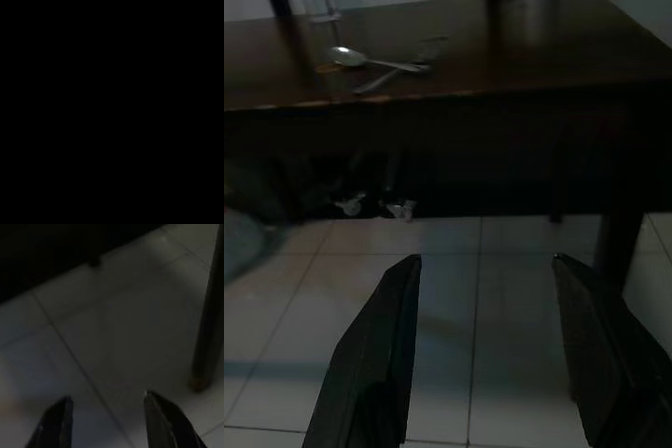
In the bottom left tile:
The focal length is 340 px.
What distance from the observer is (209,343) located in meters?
0.758

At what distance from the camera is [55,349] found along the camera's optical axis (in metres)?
1.019

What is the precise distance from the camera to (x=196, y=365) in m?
0.817

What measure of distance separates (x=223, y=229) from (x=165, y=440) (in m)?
0.505

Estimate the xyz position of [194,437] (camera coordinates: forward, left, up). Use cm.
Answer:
(8.5, -2.1, -2.6)

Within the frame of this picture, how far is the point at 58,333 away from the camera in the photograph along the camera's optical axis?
105.4 centimetres

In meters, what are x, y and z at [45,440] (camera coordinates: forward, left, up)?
(0.079, 0.016, -0.025)

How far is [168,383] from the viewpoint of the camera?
872 millimetres

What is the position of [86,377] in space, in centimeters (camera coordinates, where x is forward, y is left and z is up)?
(93.5, 7.0, -11.7)

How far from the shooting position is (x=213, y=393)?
856 mm

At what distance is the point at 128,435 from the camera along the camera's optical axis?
0.809m

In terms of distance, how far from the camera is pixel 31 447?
3.27 inches

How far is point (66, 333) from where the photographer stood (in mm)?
1050
